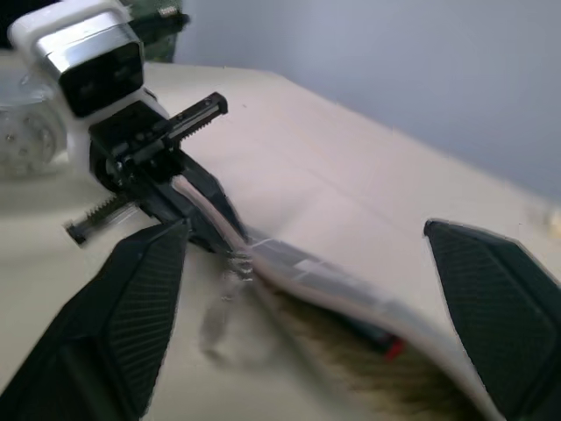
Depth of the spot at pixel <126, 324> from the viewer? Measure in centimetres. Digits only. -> 6.3
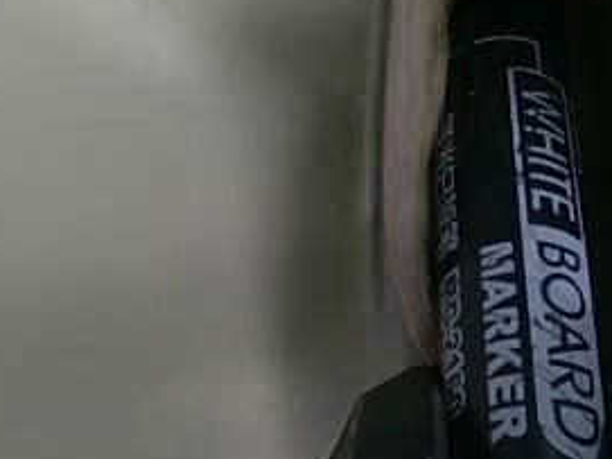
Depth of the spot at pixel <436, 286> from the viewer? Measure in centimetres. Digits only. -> 10.0
